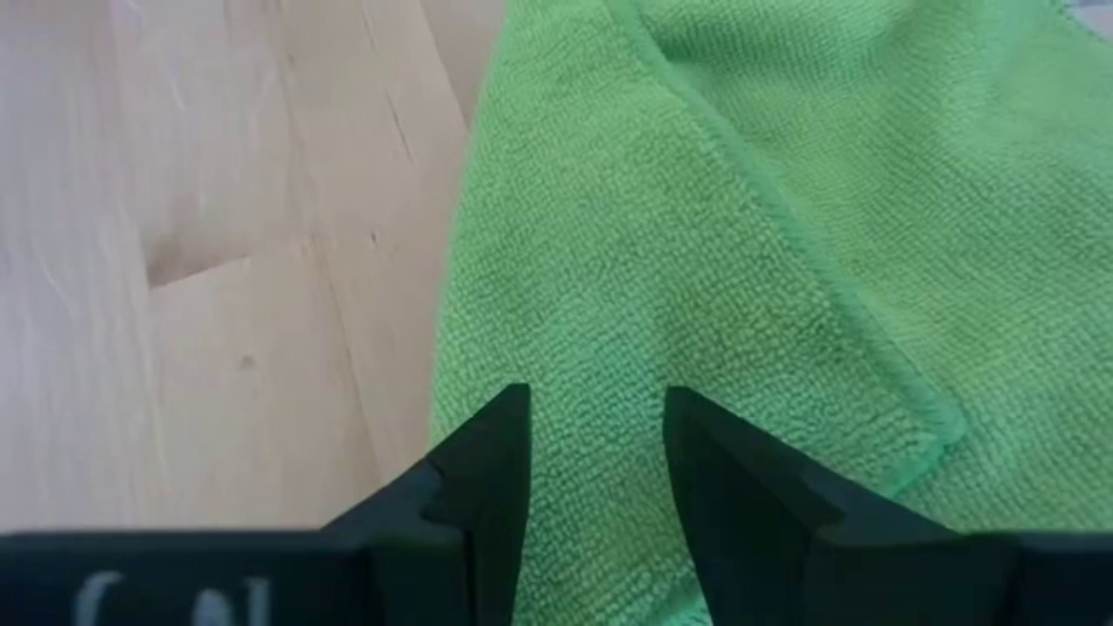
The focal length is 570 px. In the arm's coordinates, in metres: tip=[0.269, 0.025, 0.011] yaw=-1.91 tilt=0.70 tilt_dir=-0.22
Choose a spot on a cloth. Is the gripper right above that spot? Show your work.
Cloth: pixel (731, 207)
Going straight down, the gripper lands at: (616, 415)
Offset right in the image ≈ 0.026 m
Offset up in the image ≈ 0.043 m
Image right, in the arm's axes = (cos(yaw), sin(yaw)) = (cos(-1.91), sin(-1.91)) = (-0.333, -0.943)
Image up, in the arm's axes = (-sin(yaw), cos(yaw)) = (0.943, -0.333)
Move = offset right · image right + offset up · image up = 0.026 · (-0.333, -0.943) + 0.043 · (0.943, -0.333) = (0.032, -0.039) m
Target = tip + move = (0.269, 0.025) + (0.032, -0.039) = (0.301, -0.014) m
Length of the move = √(0.032² + (-0.039)²) = 0.050 m
Lined up (within 0.02 m)? 0.050 ≥ 0.02, so no
